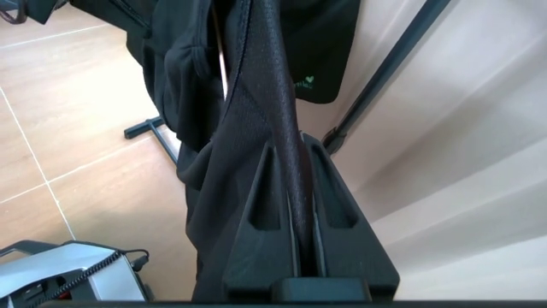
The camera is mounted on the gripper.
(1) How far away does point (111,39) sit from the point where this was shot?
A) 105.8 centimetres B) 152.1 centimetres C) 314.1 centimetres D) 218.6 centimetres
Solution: B
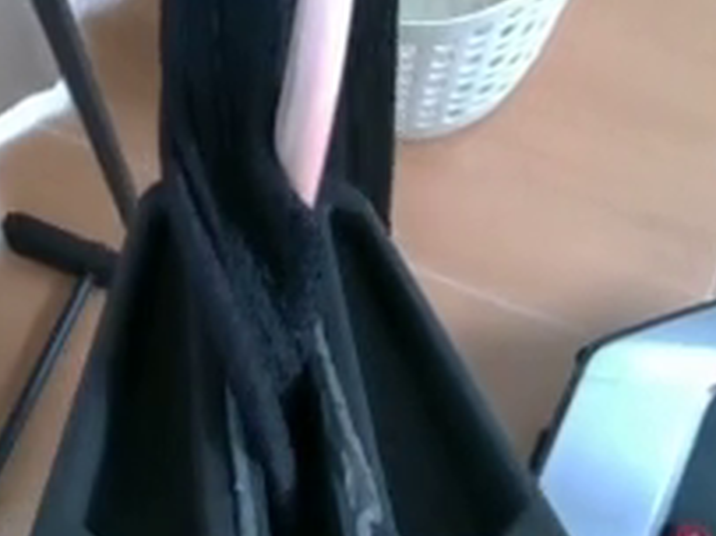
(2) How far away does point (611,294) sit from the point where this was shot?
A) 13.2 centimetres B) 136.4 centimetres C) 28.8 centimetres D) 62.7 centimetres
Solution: B
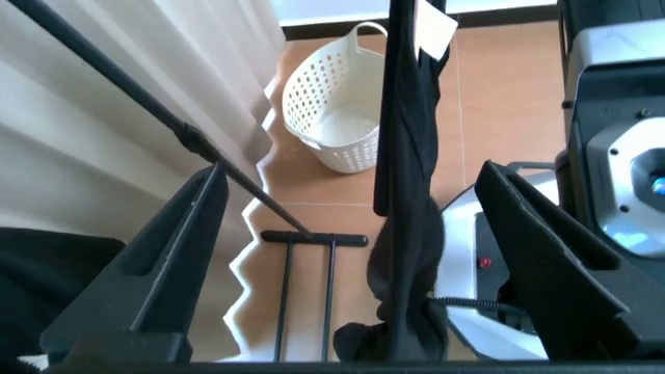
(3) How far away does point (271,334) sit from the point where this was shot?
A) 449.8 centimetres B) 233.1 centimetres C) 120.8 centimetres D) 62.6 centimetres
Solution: C
